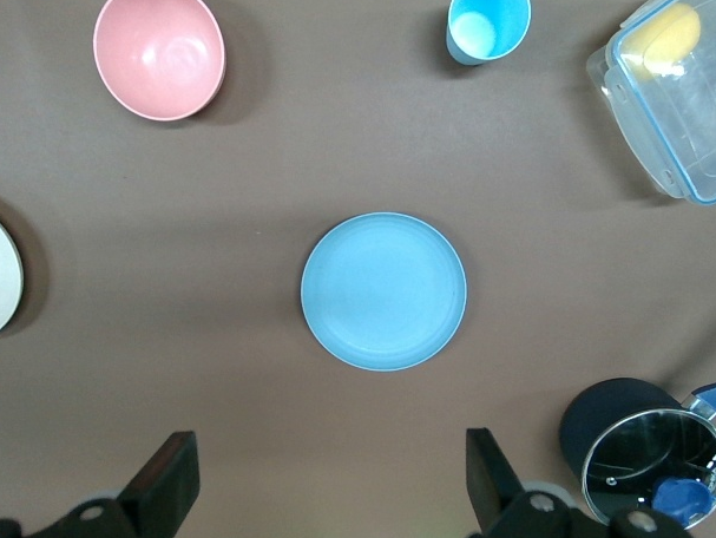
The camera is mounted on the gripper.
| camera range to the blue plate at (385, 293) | 57.3 cm |
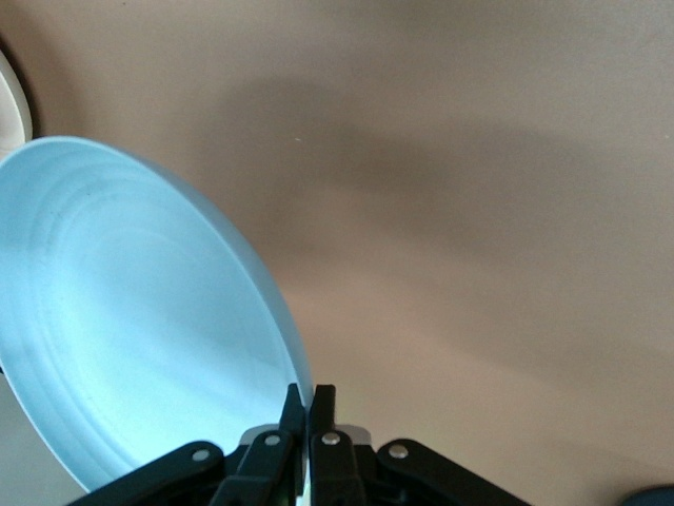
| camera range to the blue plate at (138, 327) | 21.0 cm |
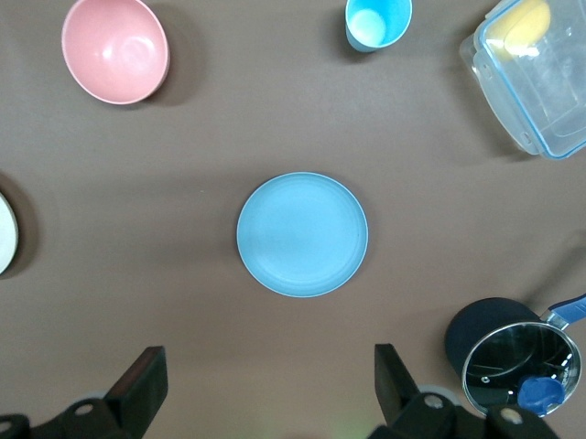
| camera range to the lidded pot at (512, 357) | 55.5 cm |
